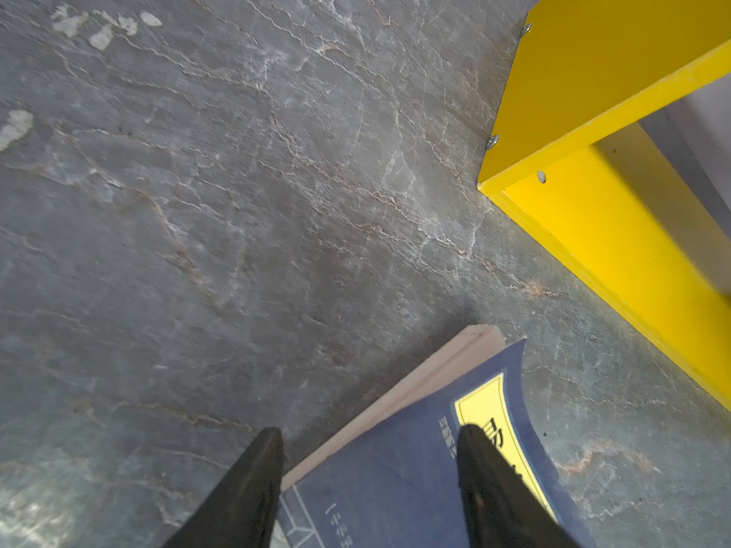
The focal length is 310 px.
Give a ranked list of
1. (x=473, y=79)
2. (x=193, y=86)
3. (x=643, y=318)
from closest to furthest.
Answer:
1. (x=193, y=86)
2. (x=473, y=79)
3. (x=643, y=318)

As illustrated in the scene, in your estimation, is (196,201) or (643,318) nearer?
(196,201)

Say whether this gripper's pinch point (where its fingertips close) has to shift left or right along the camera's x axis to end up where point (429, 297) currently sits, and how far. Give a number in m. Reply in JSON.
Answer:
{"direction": "right", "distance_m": 0.038}

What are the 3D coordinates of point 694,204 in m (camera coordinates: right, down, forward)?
(0.382, -0.075, 0.357)

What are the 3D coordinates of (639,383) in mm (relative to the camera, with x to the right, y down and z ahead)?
(230, 86, 260)

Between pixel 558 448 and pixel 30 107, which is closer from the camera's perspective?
pixel 30 107

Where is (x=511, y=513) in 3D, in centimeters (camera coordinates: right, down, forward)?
(2.9, 4.5, 6.3)

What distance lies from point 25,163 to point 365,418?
6.25 inches

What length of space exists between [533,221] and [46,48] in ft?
0.859

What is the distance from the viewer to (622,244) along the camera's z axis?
0.864ft

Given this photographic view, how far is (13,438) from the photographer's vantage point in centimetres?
9.5

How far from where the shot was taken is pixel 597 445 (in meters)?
0.221

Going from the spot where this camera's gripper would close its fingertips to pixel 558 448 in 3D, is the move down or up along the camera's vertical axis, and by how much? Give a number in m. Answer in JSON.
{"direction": "down", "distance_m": 0.057}

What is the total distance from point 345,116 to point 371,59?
4.6 cm

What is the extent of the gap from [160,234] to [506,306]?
0.642 ft

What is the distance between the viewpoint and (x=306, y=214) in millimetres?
151

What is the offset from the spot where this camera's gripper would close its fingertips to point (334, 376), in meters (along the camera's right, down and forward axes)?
(-0.013, -0.005, 0.049)

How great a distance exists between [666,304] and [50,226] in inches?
16.69

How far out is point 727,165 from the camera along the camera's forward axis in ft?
1.434

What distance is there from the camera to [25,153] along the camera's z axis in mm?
107

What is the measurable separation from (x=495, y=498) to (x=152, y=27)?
0.659 feet

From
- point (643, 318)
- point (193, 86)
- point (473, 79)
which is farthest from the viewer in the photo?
point (643, 318)

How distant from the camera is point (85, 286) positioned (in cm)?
10.9

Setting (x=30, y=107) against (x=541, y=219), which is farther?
(x=541, y=219)

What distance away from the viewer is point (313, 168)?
15.6cm

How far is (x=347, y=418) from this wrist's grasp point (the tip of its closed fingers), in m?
0.051

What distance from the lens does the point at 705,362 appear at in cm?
29.8
